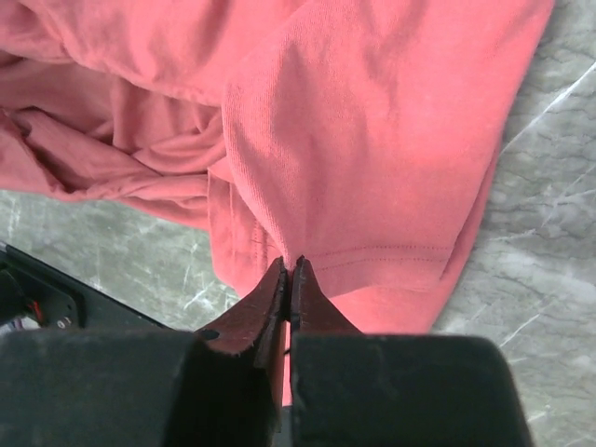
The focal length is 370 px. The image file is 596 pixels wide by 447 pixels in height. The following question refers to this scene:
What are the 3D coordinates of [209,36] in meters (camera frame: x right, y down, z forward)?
(-0.051, -0.098, 0.193)

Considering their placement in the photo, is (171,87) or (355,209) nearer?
(355,209)

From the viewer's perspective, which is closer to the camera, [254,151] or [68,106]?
[254,151]

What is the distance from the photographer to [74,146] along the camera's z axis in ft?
0.835

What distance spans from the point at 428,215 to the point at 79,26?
21.6cm

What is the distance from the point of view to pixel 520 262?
0.195 meters

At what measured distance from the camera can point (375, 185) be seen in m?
0.184

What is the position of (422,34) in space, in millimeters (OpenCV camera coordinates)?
(52, -83, 162)

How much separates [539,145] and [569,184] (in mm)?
24

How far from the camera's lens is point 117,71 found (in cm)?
20.7

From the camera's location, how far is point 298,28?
152 millimetres

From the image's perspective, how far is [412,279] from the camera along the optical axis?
0.197 meters

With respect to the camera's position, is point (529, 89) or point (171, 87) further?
point (171, 87)

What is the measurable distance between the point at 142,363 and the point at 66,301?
0.421 m

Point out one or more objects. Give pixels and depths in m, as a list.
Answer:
- stitched hem [381, 256]: 0.193 m

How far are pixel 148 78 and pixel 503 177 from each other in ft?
0.650

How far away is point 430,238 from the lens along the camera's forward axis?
0.190 metres

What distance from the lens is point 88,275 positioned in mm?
360
